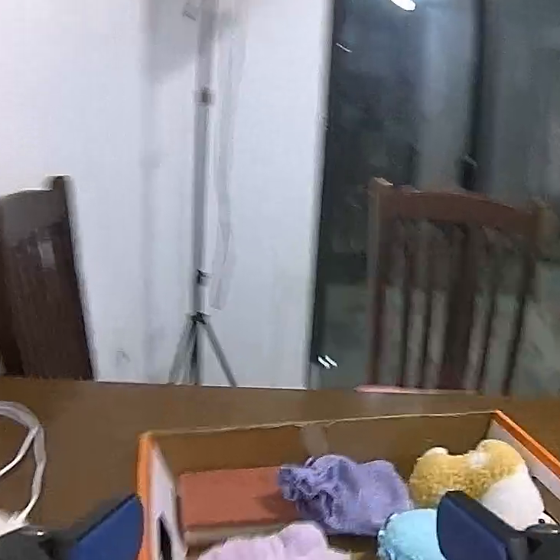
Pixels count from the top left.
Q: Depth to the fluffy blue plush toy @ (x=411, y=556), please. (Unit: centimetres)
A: 37.2
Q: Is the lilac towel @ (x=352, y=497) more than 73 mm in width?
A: no
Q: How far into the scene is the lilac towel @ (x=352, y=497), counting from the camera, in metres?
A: 0.427
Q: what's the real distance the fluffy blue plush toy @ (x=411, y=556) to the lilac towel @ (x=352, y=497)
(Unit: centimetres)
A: 7.2
